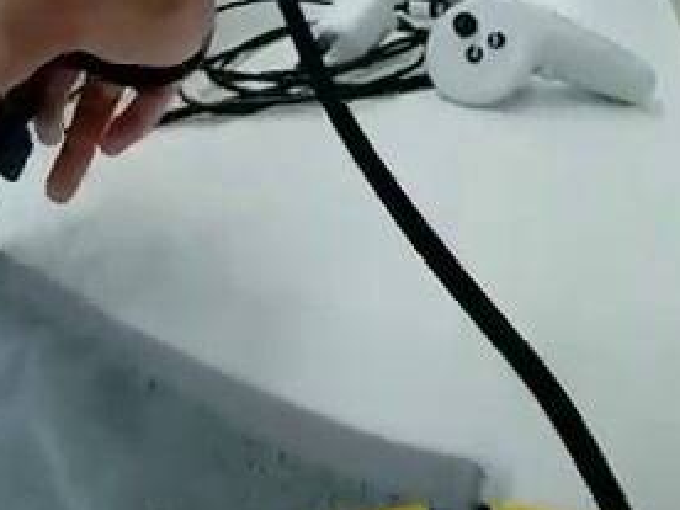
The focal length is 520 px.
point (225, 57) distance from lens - 0.38 m
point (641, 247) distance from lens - 0.18 m
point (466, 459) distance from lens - 0.13 m
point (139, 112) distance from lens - 0.19 m
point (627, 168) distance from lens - 0.22 m
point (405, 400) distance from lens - 0.15 m
